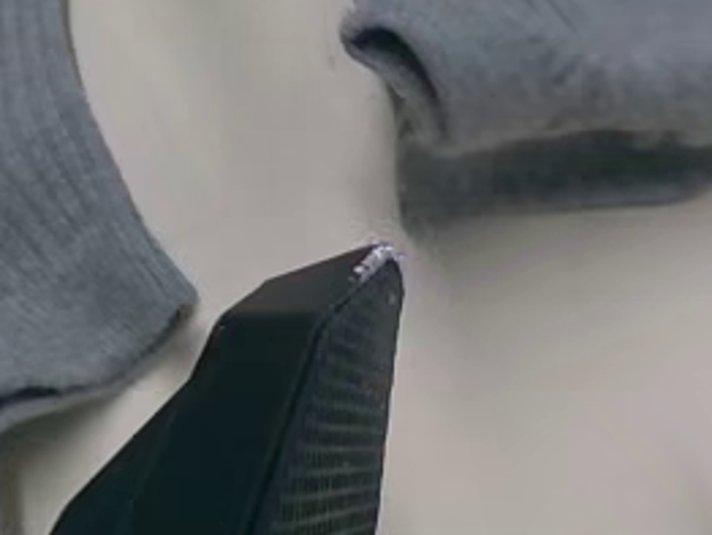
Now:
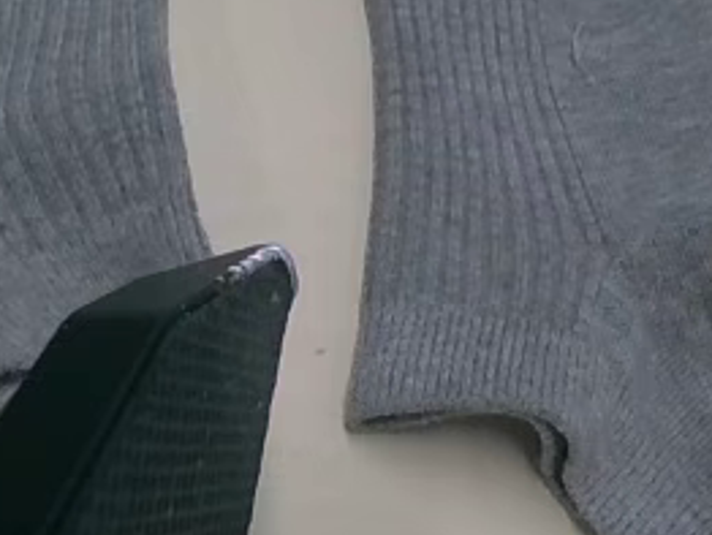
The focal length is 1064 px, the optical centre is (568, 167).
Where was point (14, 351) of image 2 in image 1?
[1, 377]
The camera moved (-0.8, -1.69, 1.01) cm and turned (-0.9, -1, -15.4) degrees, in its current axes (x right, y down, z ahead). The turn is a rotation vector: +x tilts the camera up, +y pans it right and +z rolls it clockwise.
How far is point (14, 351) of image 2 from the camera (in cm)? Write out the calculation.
Match in image 1: (1, 377)
Lens distortion: small
With the camera's turn undone = (1, 377) rotated by (0.9, 1, 15.4) degrees = (-7, 204)
Parallax in y = 204 − 351 = -147 px
Pixels from centre = 204 − 167 = 37 px
Depth = (focal length × move down − pixels from centre × move ahead) / parallax = (1064 × (-1.69) − 37 × 1.01) / (-147) = (-1798.16 − 37.37) / (-147) = -1835.53 / (-147) = 12.5 cm
